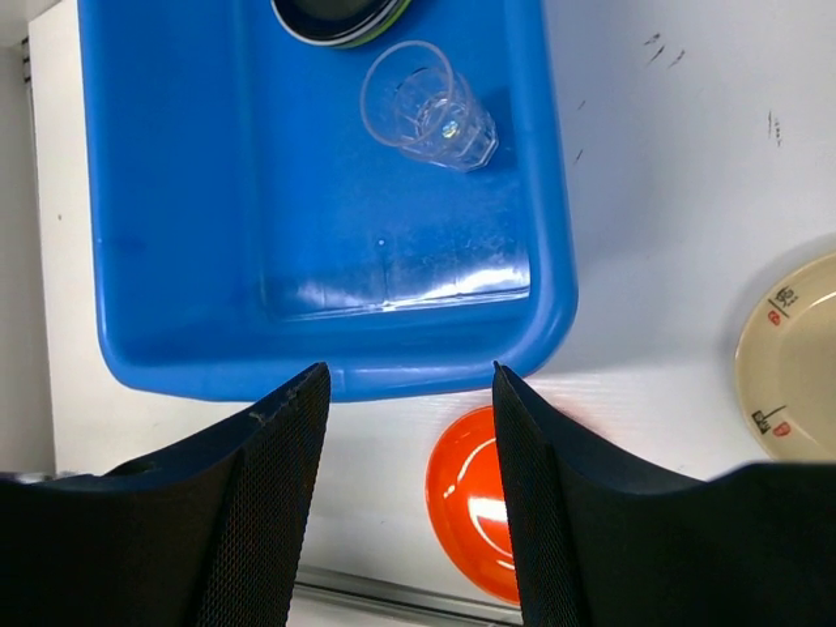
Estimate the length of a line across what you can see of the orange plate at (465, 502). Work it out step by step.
True size ≈ 12.9 cm
Edges: (454, 422), (478, 587)
Apparent size = √((478 - 454)² + (587 - 422)²) = 167 px
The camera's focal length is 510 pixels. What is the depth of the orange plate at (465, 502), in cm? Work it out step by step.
Depth = focal length × true size / apparent size = 510 × 12.9 / 167 = 39.4 cm
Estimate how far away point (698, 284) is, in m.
0.333
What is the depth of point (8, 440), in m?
0.716
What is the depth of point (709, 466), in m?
0.332
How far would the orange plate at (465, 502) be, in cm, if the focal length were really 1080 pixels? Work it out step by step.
Depth = focal length × true size / apparent size = 1080 × 12.9 / 167 = 83.4 cm
